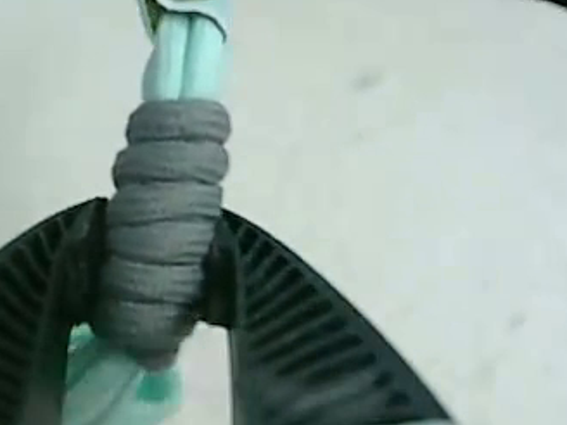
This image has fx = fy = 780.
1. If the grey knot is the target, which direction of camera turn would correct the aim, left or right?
left
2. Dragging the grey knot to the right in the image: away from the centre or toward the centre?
toward the centre
